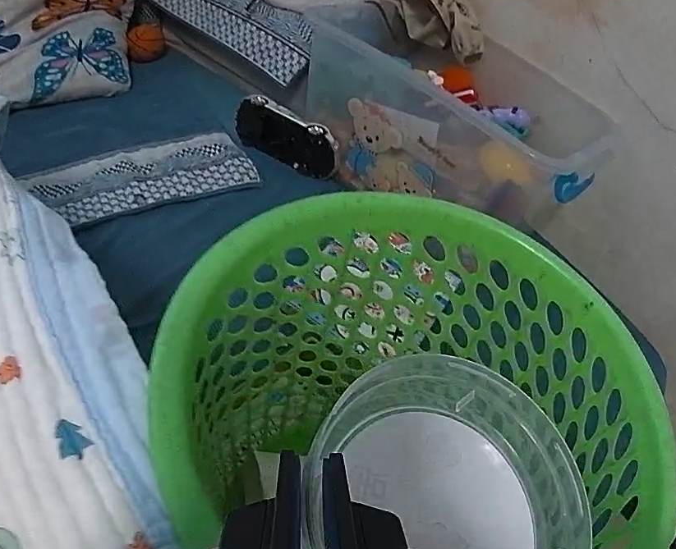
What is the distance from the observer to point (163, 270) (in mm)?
611

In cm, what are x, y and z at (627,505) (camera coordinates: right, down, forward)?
(16.0, 11.8, 22.1)

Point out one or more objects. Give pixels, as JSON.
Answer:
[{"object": "green mesh basket", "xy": [413, 243]}]

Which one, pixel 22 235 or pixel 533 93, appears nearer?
pixel 22 235

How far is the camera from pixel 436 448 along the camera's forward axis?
0.15 metres

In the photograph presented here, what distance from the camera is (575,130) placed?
29.48 inches

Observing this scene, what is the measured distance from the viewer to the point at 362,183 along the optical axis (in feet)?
2.49

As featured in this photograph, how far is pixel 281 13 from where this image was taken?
827 mm

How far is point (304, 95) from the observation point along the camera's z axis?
2.651 feet

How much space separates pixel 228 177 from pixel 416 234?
0.49 metres

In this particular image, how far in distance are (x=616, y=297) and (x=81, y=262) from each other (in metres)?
0.85

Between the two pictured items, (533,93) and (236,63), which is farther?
(236,63)

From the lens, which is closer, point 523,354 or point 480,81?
point 523,354

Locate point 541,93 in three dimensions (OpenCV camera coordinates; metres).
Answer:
(0.340, -0.310, 0.762)

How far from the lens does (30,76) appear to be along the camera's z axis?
0.77 m

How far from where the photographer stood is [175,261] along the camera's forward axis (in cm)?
62.4

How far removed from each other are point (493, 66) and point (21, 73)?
846 millimetres

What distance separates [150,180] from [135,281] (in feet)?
0.64
